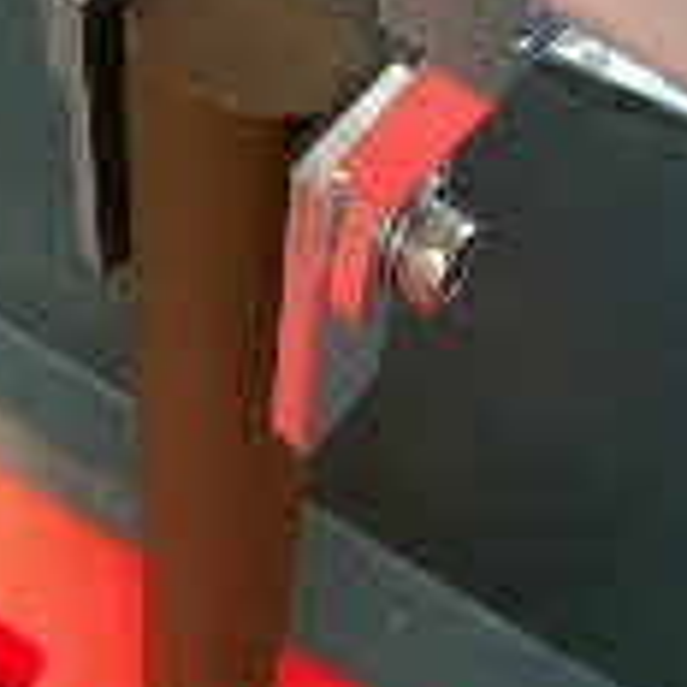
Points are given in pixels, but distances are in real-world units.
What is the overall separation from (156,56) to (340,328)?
0.121 ft

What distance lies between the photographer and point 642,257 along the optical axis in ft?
0.986

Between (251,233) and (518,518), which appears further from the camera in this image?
(518,518)

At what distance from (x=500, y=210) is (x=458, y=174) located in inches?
0.61

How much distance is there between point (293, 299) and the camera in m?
0.126

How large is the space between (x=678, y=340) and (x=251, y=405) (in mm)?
191

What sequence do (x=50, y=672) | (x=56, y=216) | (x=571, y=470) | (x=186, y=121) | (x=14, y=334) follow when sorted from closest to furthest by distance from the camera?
(x=186, y=121) → (x=50, y=672) → (x=571, y=470) → (x=56, y=216) → (x=14, y=334)

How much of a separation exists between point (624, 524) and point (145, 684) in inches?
7.19

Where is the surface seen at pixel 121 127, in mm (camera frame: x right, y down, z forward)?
(-34, -25, 142)

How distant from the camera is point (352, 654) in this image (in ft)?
1.119

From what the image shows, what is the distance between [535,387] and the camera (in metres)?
0.326

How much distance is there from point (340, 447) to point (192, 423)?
20.6cm

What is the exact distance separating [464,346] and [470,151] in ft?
0.168

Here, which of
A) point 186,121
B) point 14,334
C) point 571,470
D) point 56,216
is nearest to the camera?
point 186,121

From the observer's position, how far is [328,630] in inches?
13.58

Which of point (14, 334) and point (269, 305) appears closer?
point (269, 305)

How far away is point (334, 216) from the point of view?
116 millimetres

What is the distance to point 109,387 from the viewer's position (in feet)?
1.272

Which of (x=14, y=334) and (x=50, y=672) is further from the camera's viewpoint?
(x=14, y=334)

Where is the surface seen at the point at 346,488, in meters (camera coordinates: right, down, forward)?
(0.001, 0.043, 0.366)

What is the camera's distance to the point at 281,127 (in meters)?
0.123

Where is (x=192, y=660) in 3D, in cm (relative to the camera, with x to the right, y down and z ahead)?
(-3.2, 5.2, 19.6)

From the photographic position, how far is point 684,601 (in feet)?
1.098
